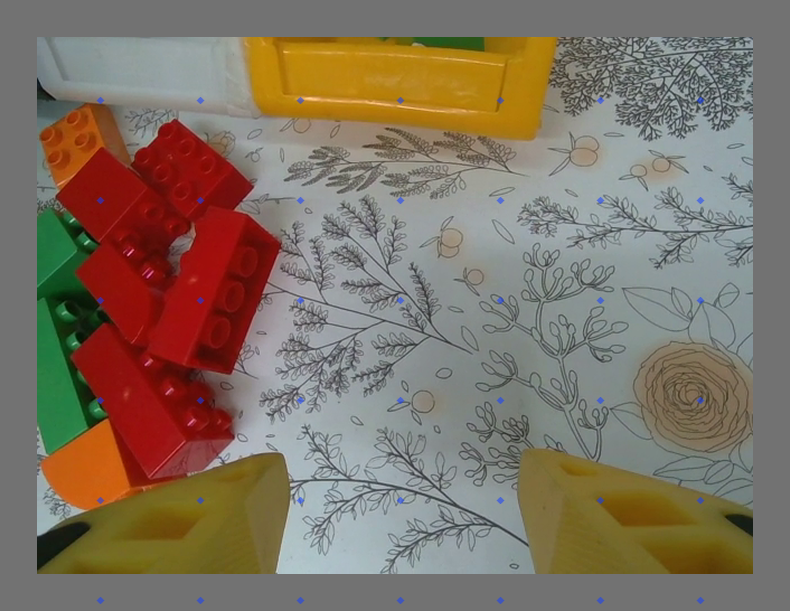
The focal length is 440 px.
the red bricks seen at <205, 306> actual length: 2.5 in
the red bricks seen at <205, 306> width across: 1.4 in
